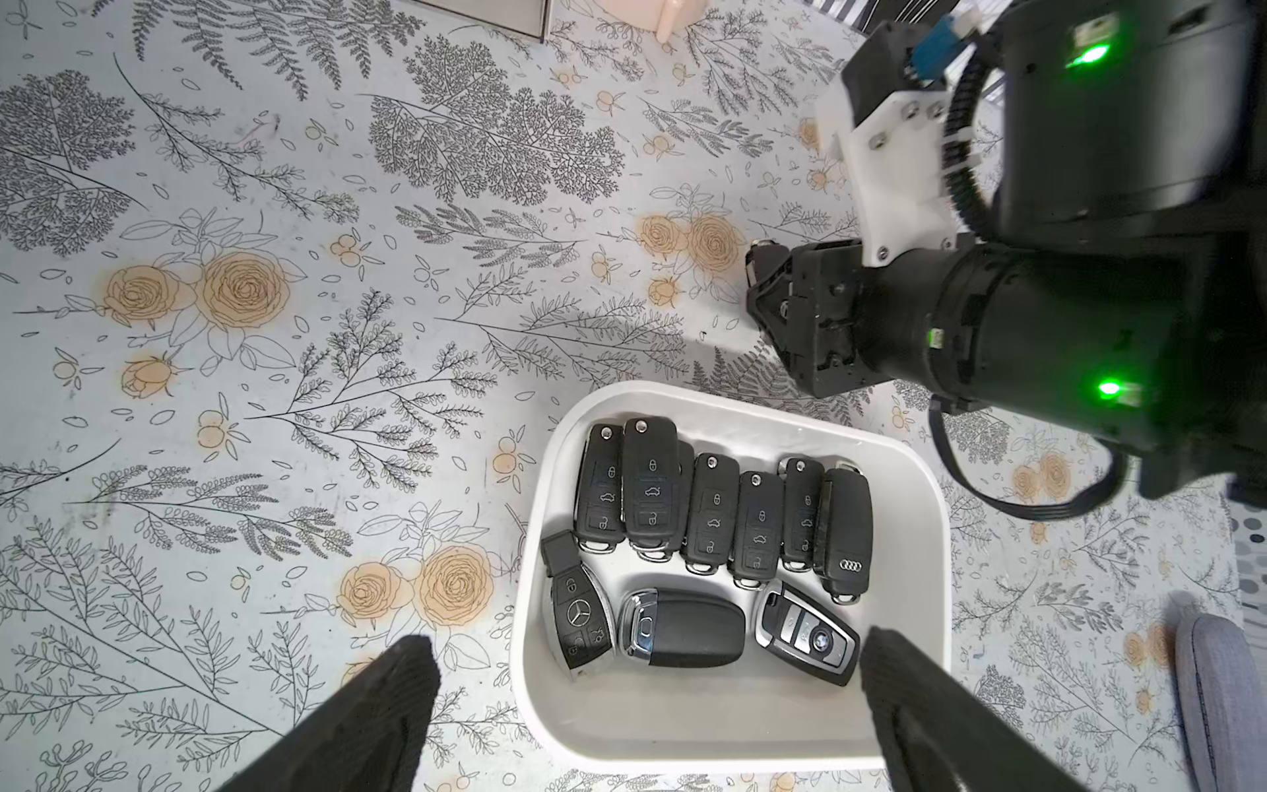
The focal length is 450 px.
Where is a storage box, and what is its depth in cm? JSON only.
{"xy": [749, 716], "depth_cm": 25.2}
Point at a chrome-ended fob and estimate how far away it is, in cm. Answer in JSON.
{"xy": [802, 633], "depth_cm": 28.4}
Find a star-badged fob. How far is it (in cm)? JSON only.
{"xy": [578, 612], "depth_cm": 24.6}
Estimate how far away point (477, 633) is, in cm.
24.5
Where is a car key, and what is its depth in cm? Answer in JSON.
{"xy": [759, 529], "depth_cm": 28.5}
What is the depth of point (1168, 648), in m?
0.415
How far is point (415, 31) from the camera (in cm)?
28.2
